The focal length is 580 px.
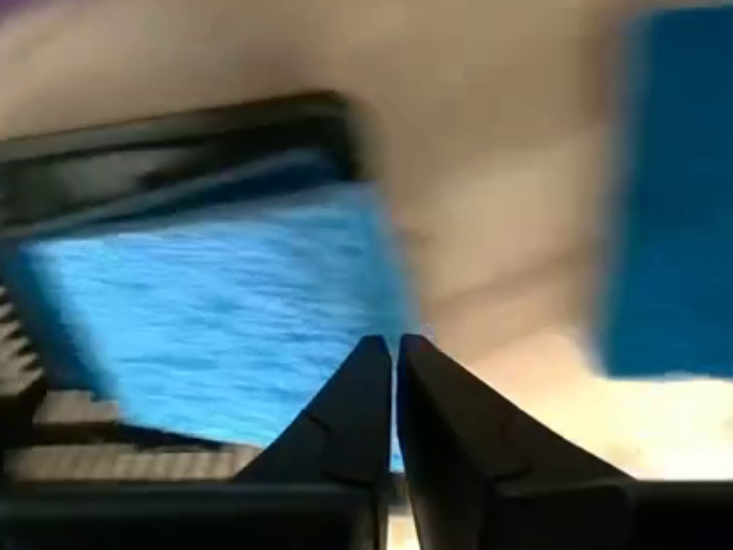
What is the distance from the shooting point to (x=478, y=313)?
193 millimetres

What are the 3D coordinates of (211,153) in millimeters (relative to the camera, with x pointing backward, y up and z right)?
(-163, 34, -44)

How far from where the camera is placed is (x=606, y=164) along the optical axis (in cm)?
16.6

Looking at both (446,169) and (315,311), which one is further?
(446,169)

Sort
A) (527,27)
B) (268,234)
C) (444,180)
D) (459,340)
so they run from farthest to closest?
(459,340), (444,180), (527,27), (268,234)

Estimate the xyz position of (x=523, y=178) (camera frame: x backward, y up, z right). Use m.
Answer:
(-0.170, 0.028, 0.045)

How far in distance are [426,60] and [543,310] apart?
86 millimetres

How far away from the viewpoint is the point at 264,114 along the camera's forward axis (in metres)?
0.160

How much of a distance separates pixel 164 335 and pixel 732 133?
152 mm

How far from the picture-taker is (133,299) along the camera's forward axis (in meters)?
0.150

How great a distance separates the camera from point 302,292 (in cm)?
13.2

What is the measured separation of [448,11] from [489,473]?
4.96 inches

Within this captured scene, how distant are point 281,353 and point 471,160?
0.078 meters

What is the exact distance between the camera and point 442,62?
6.20 inches

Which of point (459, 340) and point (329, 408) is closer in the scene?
point (329, 408)

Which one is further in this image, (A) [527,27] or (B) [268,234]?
(A) [527,27]

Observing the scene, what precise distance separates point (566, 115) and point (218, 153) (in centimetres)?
9.7

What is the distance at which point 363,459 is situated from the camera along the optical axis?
0.064 metres

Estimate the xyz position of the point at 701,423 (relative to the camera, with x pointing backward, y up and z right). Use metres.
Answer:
(-0.203, -0.051, 0.114)

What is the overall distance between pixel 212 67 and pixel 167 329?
0.245ft

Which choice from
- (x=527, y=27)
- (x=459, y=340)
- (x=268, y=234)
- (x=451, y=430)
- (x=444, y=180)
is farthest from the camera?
(x=459, y=340)

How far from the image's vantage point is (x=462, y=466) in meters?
0.071

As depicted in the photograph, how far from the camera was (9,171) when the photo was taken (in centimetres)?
17.5
